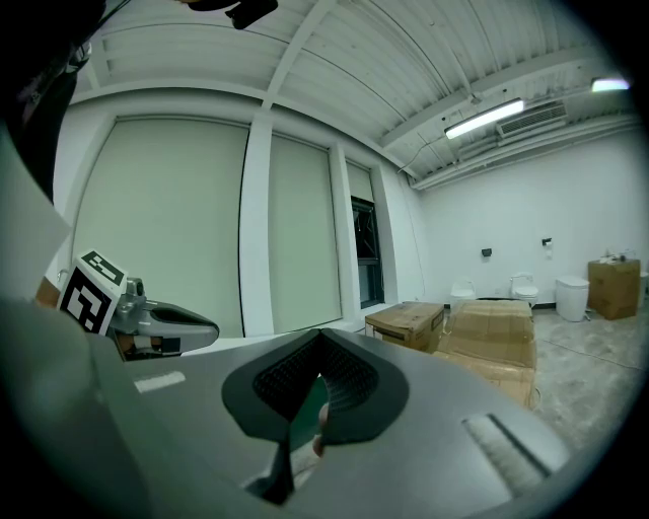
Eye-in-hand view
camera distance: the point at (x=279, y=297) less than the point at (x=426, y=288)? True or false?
true

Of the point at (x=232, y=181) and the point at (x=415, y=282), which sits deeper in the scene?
the point at (x=415, y=282)

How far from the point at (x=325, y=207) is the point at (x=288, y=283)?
0.90 m

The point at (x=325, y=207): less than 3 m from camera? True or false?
true

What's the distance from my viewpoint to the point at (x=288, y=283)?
1.31 m

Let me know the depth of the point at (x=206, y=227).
1.02 m

